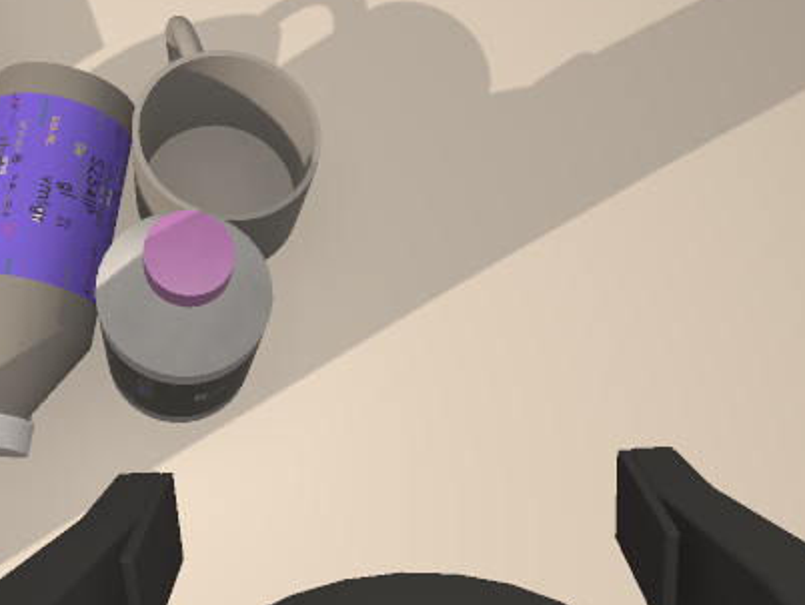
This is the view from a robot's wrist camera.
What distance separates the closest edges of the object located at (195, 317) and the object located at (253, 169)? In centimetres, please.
1.0
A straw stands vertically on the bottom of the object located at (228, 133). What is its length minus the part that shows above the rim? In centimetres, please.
6.5
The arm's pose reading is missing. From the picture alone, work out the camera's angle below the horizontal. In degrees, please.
67
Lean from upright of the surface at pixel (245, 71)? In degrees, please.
1
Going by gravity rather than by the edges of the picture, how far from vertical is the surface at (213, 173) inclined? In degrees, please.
90
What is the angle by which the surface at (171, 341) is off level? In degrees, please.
55
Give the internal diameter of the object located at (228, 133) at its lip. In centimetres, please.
7.5
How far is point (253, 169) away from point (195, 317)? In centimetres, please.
16.4
